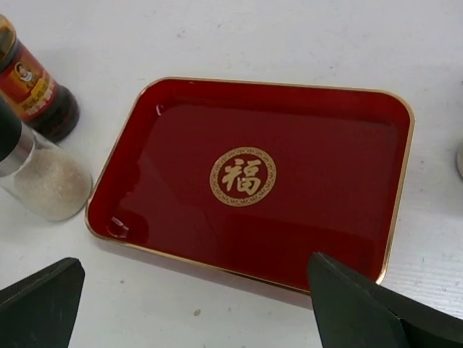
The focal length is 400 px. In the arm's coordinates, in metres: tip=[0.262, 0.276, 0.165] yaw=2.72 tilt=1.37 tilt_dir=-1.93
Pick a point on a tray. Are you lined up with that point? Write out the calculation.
Tray: at (266, 180)
Going straight down, the gripper lands at: (265, 335)
Gap right in the image ≈ 0.011 m
Gap up in the image ≈ 0.120 m
Image right, in the arm's axes = (cos(yaw), sin(yaw)) = (cos(2.72), sin(2.72)) = (-0.912, 0.409)
Image up, in the arm's axes = (-sin(yaw), cos(yaw)) = (-0.409, -0.912)
Move = gap right × image right + gap up × image up = 0.011 × (-0.912, 0.409) + 0.120 × (-0.409, -0.912) = (-0.059, -0.105) m
Target = tip + move = (0.262, 0.276) + (-0.059, -0.105) = (0.203, 0.171) m
Length of the move = √((-0.059)² + (-0.105)²) = 0.120 m
Lined up (within 0.02 m)? 0.120 ≥ 0.02, so no
